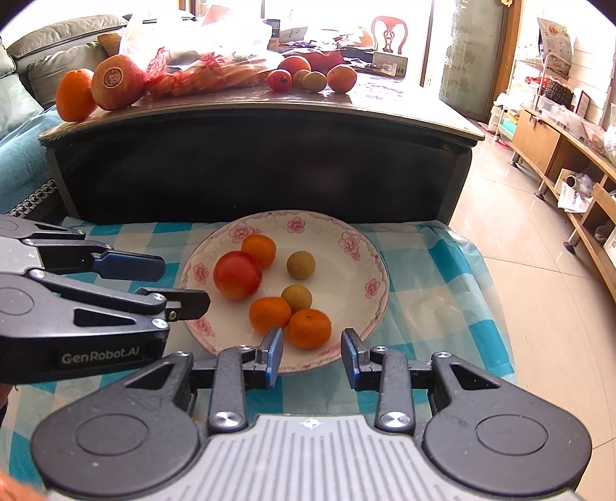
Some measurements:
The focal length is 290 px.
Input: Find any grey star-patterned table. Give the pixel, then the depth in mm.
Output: The camera can't see the grey star-patterned table from here.
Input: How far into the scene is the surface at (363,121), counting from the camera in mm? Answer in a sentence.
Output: It's 235 millimetres away.
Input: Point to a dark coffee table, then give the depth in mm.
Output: (270,162), 278 millimetres
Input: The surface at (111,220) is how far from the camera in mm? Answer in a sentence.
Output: The camera is 333 millimetres from the surface at (111,220).
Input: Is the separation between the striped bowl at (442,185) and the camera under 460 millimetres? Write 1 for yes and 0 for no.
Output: This image doesn't seem to have a striped bowl in it.
